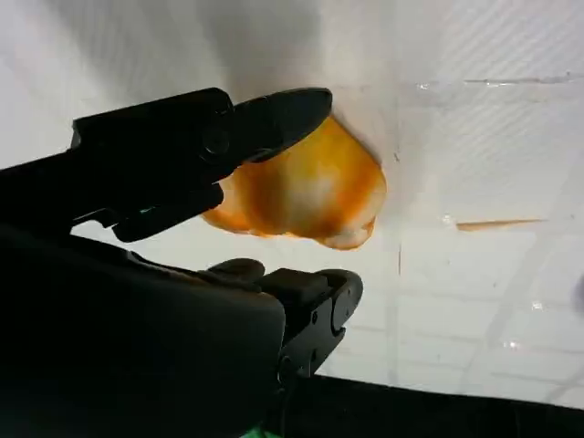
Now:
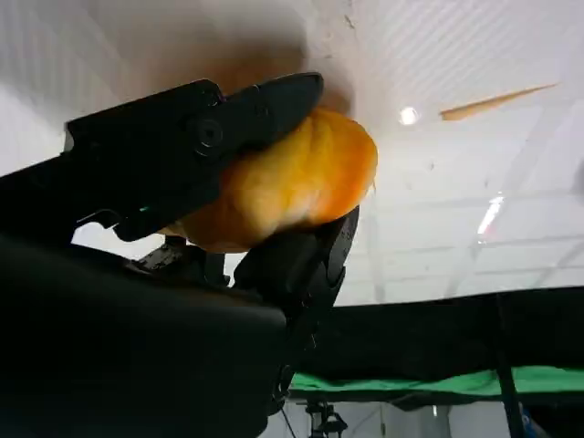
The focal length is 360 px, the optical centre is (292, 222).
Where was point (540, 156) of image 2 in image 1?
[540, 272]
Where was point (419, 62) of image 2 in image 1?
[441, 186]
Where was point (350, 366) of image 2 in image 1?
out of view
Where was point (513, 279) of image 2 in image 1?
[525, 388]
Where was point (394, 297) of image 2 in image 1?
[406, 382]
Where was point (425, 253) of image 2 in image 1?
[439, 340]
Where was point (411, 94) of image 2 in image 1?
[435, 206]
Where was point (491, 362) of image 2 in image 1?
out of view
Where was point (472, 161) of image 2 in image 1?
[481, 264]
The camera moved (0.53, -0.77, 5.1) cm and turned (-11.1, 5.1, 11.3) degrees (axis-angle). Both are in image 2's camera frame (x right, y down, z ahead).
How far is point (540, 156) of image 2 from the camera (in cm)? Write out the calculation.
Match in image 1: (540, 272)
Lens distortion: small
With the camera's turn undone = (540, 272) rotated by (11.1, -5.1, -11.3) degrees = (494, 158)
Parallax in x = 494 - 540 = -46 px
Pixels from centre = 494 - 292 = 202 px
Depth = (focal length * move right - pixels from centre * move ahead) / parallax = (360 * 0.53 - 202 * 5.1) / (-46) = (190.8 - 1030.2) / (-46) = -839.4 / (-46) = 18.2 cm
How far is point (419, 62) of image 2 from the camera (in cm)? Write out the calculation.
Match in image 1: (441, 186)
Lens distortion: small
With the camera's turn undone = (441, 186) rotated by (11.1, -5.1, -11.3) degrees = (394, 90)
Parallax in y = 90 - 62 = 28 px
Pixels from centre = 90 - 222 = -132 px
Depth = (focal length * move down - pixels from centre * move ahead) / parallax = (360 * (-0.77) - (-132) * 5.1) / 28 = (-277.2 - (-673.2)) / 28 = 396 / 28 = 14.1 cm
